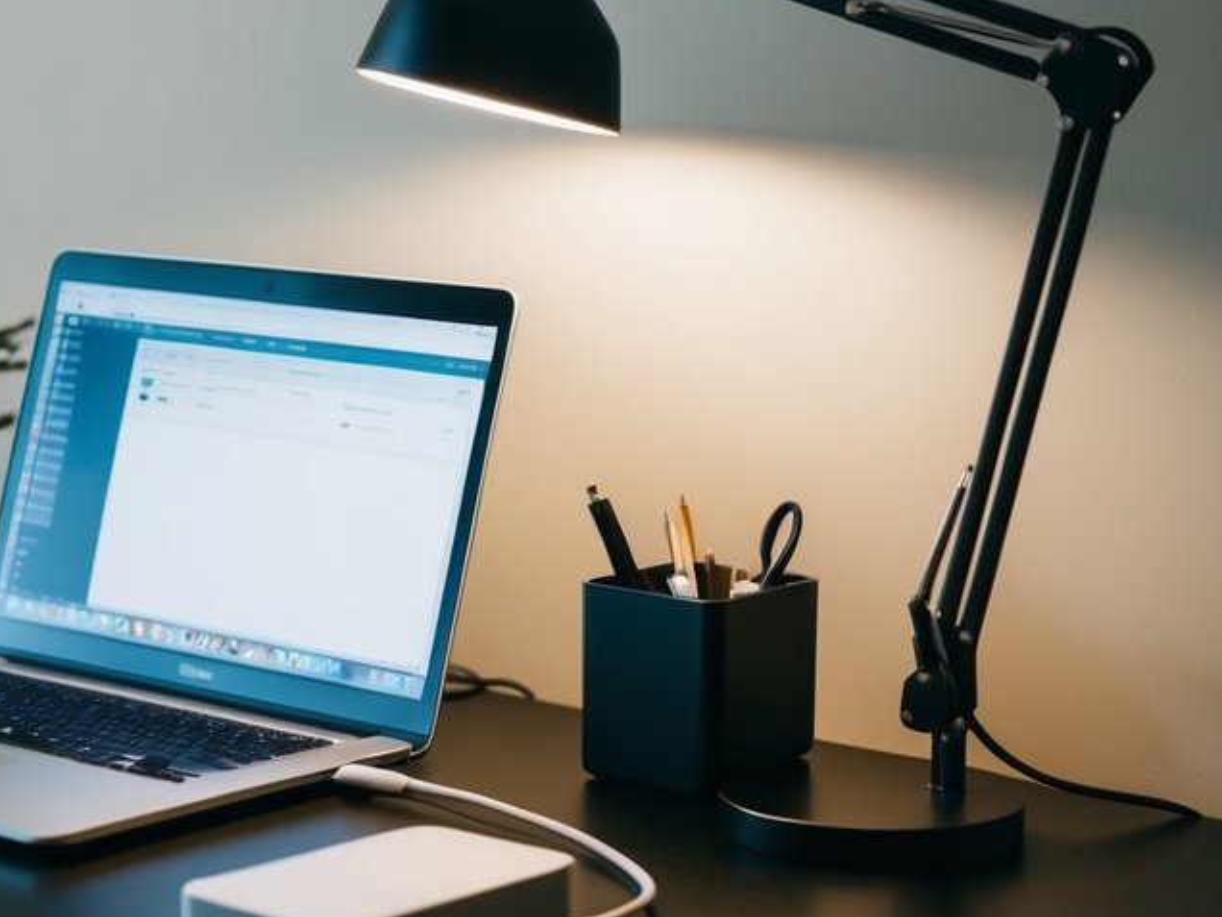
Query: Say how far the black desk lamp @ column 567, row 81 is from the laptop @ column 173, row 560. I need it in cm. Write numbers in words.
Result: Thirty-four centimetres.
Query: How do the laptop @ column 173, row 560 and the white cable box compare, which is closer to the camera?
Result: The white cable box.
